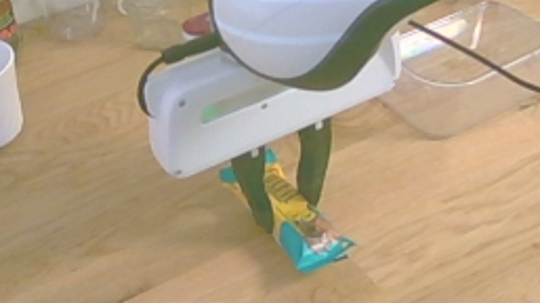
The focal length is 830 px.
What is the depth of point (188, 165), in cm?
57.6
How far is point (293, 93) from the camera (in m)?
0.592
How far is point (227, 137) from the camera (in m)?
0.582
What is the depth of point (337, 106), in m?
0.618
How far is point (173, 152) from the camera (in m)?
0.565
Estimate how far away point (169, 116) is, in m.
0.550
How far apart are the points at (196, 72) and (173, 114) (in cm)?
3.2
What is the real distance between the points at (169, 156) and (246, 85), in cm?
7.3
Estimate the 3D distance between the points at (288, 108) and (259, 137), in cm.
3.0
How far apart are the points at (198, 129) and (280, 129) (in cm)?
6.9
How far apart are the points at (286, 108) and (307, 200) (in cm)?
11.3
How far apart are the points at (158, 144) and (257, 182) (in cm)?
9.4
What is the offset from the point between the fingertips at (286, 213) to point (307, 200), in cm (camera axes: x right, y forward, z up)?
1.7, -0.4, 1.1
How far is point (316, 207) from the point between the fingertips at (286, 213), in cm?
2.5
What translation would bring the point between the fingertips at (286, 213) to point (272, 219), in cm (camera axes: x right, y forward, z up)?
-1.4, -2.2, -0.2
